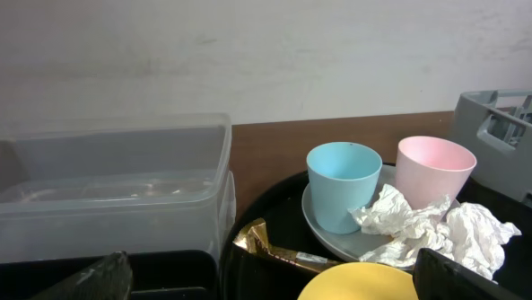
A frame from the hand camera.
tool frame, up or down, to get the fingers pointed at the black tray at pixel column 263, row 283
down
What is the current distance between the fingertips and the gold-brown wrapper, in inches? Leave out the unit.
8.4
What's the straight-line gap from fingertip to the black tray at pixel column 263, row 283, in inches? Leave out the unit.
8.1
